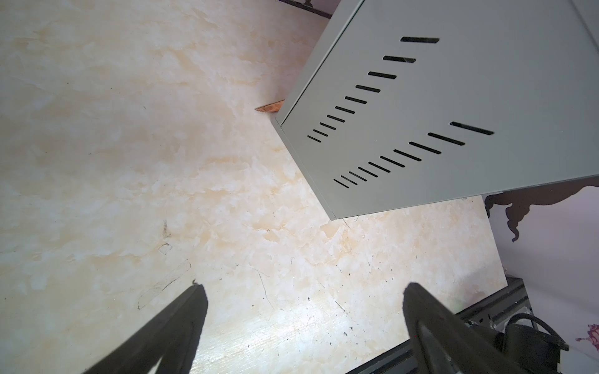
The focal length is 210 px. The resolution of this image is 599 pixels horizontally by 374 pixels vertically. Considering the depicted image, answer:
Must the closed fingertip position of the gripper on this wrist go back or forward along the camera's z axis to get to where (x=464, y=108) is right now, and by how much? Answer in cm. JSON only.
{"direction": "forward", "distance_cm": 6.8}

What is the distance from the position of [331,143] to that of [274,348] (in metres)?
0.293

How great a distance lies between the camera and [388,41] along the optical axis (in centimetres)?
18.1

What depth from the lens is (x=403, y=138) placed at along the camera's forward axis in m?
0.212

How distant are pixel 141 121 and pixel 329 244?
353 millimetres

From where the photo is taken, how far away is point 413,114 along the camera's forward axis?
0.194 metres

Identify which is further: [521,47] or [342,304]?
[342,304]

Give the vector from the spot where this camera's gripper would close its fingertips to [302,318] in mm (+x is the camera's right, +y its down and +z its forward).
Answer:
(0, 160, 241)

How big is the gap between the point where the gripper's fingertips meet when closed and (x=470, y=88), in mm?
178

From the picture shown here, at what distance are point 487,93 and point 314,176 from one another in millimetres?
251

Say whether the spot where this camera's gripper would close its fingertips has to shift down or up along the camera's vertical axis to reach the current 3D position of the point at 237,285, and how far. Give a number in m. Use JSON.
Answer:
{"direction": "down", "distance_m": 0.097}

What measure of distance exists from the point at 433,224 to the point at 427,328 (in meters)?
0.523

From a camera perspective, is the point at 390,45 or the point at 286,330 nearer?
the point at 390,45

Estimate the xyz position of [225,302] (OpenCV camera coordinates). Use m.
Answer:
(-0.111, 0.165, 0.297)

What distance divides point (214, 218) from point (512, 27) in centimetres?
35.2

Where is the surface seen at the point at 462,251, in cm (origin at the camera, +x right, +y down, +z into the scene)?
(41.1, 18.0, 53.9)

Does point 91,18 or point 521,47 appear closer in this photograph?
point 521,47

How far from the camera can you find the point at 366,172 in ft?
0.891

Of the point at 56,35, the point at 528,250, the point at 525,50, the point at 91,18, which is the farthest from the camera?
the point at 528,250

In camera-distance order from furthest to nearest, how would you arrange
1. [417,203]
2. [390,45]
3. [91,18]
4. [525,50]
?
1. [91,18]
2. [417,203]
3. [390,45]
4. [525,50]

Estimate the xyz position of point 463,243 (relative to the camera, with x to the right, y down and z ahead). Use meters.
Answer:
(0.418, 0.162, 0.547)

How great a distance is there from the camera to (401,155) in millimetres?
222

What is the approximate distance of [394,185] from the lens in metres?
0.248

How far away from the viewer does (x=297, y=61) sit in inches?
17.88

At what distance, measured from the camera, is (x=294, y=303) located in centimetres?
33.6

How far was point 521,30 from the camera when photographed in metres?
0.124

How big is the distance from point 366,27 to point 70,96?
0.376 m
